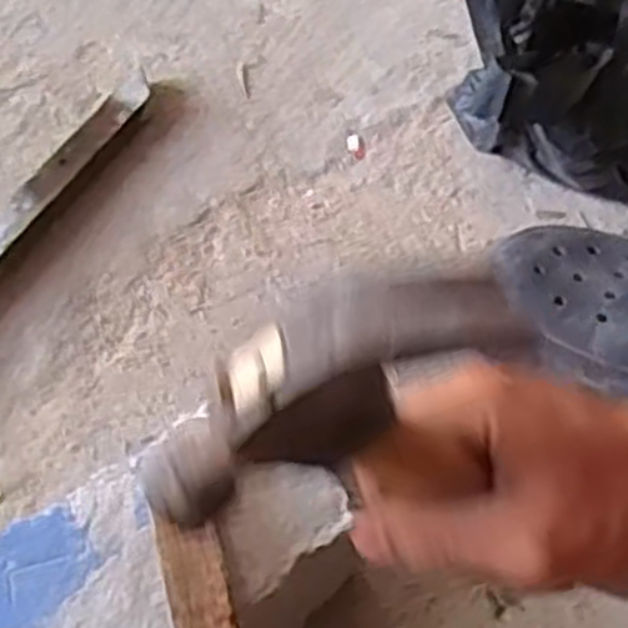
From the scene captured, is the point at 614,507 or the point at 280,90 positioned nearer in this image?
the point at 614,507

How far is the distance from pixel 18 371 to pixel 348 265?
0.785 feet

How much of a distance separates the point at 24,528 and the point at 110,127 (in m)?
0.335

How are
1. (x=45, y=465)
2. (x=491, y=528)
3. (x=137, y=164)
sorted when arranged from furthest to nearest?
(x=137, y=164) > (x=45, y=465) > (x=491, y=528)

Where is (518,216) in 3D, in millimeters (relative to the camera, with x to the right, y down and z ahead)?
(150, -74, 729)

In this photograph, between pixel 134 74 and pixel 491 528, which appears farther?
pixel 134 74

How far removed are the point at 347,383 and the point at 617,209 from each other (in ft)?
1.643

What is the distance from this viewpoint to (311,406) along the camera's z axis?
0.293 m

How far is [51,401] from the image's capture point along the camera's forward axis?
24.31 inches

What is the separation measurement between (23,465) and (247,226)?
23.3 centimetres

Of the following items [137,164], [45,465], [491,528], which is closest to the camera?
[491,528]

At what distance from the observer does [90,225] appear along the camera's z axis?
690mm

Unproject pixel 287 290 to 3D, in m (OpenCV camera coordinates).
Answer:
(-0.019, -0.017, 0.676)

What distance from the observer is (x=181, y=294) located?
2.203 feet

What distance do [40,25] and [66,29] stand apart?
2.5 centimetres

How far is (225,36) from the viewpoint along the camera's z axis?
0.814 metres

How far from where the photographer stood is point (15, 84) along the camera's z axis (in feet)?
2.503

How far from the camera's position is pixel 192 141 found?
74.4 centimetres

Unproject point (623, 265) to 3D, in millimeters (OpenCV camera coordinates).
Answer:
(191, -33, 628)

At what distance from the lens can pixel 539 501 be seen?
0.334 metres

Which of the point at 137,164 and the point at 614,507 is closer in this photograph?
the point at 614,507

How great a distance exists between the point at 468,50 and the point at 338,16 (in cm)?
11.7

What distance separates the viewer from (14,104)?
2.469ft
